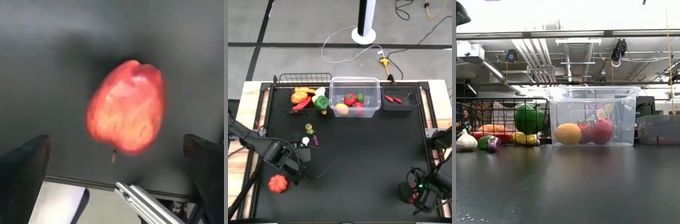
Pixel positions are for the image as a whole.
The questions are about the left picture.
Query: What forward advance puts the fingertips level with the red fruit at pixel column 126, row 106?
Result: 44 mm
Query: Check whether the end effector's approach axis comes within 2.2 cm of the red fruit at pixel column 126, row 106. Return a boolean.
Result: true
